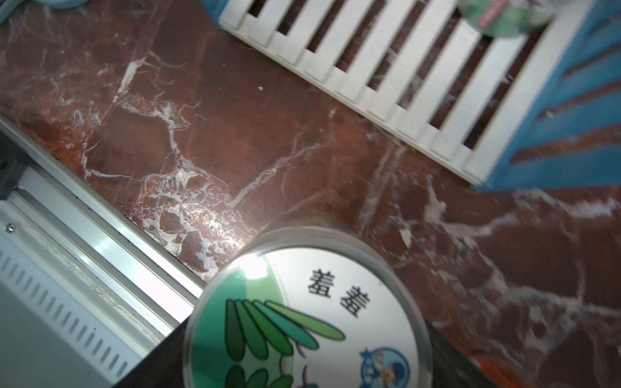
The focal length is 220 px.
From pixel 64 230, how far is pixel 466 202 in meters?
0.403

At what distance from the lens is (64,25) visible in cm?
23.7

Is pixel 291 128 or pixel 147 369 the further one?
pixel 291 128

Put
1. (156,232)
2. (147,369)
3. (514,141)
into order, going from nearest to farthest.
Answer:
(147,369) → (514,141) → (156,232)

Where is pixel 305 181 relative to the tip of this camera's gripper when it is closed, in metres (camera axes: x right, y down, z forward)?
(0.001, -0.063, 0.116)

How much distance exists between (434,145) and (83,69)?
14.22 inches

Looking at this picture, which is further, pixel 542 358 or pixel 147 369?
pixel 542 358

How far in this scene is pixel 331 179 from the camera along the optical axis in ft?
0.688

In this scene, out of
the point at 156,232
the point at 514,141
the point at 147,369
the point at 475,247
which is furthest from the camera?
the point at 156,232

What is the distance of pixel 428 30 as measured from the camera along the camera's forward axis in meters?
0.187

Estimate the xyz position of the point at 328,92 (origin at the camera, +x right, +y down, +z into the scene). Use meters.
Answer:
(0.023, -0.088, 0.199)

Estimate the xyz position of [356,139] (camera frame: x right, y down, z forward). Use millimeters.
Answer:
(51, -50, 208)

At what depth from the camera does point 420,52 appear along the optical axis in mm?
187

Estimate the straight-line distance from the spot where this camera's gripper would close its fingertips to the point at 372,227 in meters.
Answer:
0.130

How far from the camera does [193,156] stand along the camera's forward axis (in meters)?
0.221

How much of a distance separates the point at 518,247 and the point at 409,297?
0.199 meters

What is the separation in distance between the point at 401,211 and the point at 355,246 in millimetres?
148

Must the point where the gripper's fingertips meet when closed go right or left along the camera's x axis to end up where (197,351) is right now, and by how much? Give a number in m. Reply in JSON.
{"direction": "left", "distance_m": 0.036}

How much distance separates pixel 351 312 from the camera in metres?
0.071

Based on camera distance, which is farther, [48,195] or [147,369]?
[48,195]

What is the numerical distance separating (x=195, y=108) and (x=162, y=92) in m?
0.041

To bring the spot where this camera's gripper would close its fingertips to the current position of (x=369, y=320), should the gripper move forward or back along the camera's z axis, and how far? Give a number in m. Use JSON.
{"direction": "back", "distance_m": 0.025}

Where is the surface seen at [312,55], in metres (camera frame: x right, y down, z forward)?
(0.008, -0.118, 0.196)

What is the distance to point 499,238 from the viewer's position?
196 mm

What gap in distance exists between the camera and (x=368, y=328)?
71 mm

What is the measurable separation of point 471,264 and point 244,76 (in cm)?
27.2

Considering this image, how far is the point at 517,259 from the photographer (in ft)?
0.637
